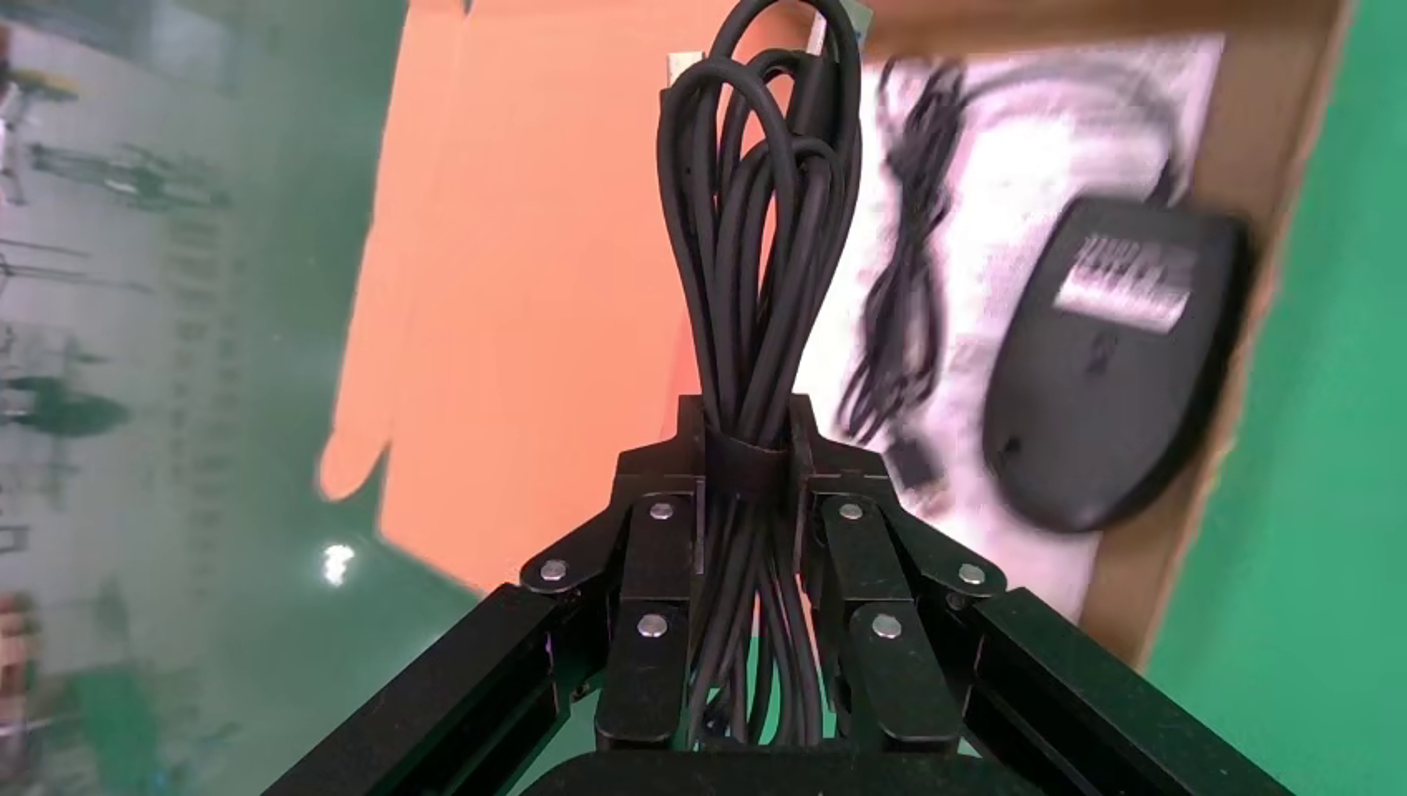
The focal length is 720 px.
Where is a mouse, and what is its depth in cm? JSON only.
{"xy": [1114, 367], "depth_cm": 21.4}
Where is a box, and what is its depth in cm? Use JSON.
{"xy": [1278, 199], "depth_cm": 19.7}
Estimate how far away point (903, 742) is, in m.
0.077
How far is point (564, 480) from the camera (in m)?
0.328
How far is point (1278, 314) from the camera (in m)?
0.201
